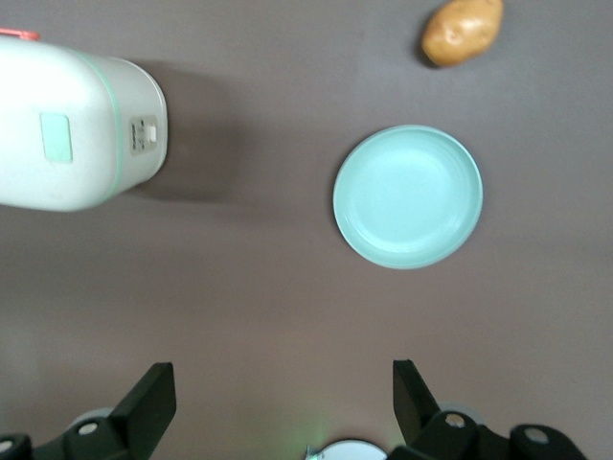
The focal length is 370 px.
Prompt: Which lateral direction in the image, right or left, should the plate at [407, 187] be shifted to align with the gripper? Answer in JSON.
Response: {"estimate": "left"}

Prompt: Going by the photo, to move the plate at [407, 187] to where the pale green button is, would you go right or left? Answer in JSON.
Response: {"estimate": "left"}

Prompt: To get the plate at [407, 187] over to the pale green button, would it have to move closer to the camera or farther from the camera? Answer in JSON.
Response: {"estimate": "closer"}

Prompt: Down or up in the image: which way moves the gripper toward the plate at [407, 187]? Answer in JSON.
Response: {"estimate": "up"}

